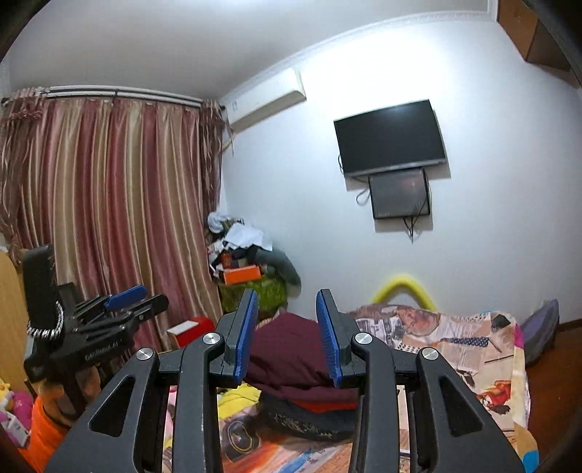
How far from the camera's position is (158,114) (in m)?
1.597

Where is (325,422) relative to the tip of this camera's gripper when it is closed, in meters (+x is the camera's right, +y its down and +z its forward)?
(0.082, 0.328, 0.209)

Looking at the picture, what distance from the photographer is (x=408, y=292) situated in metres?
1.362

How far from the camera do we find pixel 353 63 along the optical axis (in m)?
1.285

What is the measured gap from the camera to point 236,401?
0.508 metres

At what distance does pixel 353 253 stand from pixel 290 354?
4.274ft

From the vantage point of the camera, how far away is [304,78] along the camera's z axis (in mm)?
1553

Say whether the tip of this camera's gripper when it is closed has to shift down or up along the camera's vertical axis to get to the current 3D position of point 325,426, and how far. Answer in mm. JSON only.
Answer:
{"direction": "down", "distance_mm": 334}

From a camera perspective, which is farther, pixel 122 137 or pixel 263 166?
pixel 263 166

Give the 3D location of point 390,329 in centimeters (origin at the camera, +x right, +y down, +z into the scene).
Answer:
(38.4, 31.9, 70.8)

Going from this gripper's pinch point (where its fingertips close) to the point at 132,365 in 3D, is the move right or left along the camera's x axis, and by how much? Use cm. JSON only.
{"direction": "left", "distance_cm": 5.5}

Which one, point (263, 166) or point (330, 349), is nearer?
point (330, 349)

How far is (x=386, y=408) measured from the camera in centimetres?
4.6

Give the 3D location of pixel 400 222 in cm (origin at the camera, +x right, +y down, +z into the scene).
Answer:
(77.8, -12.9, 135.8)

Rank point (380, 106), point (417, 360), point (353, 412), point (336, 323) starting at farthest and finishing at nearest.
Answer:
point (380, 106)
point (353, 412)
point (336, 323)
point (417, 360)

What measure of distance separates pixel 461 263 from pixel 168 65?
2645mm

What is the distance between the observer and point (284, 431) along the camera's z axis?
0.428 metres

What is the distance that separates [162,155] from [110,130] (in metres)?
0.553

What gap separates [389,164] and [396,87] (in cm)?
61.6

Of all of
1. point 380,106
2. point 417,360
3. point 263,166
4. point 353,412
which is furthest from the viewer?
point 263,166

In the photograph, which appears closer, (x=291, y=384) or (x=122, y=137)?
(x=291, y=384)

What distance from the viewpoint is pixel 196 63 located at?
1332 mm

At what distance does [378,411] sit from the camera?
4.5cm

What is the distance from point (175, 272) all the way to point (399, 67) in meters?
2.396

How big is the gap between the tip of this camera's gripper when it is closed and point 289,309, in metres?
2.002

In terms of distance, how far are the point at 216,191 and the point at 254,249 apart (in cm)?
85.3

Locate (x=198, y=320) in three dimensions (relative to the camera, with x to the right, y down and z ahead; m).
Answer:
(-0.526, 0.479, 1.246)
